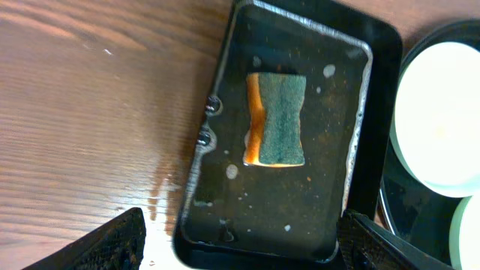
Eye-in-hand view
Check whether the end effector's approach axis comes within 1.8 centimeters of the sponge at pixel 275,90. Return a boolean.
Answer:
False
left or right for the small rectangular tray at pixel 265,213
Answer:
right
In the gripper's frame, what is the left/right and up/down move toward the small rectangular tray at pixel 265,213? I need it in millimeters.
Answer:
right: 25; down: 108
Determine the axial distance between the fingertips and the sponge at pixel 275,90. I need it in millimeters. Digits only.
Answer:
157
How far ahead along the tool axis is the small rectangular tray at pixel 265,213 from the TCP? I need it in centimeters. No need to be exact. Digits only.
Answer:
12
